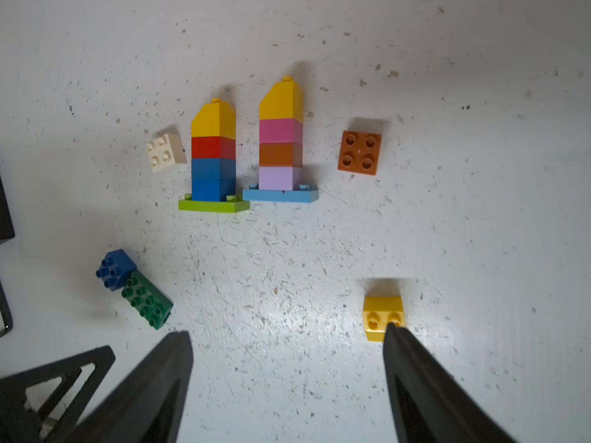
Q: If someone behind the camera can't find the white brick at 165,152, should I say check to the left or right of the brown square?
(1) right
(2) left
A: (2) left
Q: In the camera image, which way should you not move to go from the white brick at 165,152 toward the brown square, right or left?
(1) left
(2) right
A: (1) left
